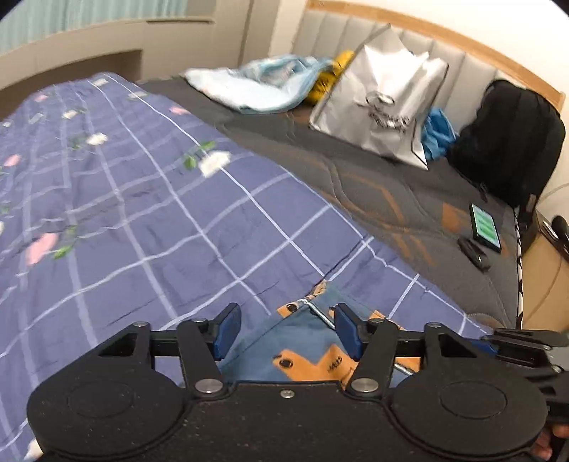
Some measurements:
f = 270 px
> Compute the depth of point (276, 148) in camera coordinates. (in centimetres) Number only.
54.1
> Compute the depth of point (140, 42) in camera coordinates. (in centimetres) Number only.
104.8
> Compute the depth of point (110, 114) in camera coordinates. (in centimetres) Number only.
44.8
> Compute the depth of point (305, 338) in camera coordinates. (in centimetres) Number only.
19.4
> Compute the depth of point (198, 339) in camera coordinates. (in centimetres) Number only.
8.3
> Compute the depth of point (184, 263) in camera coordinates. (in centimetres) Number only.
23.0
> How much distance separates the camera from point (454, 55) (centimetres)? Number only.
79.9
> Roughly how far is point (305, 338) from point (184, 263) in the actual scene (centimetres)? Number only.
12.6
